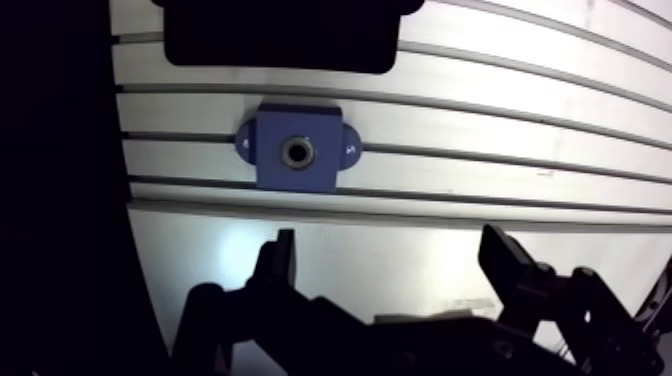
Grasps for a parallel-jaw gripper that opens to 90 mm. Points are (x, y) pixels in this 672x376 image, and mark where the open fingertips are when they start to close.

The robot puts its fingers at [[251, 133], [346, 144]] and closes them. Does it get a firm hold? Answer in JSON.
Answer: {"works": true}

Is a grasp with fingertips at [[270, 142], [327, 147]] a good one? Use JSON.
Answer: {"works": false, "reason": "too_narrow"}

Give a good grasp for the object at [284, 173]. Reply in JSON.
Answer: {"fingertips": [[251, 142], [346, 147]]}

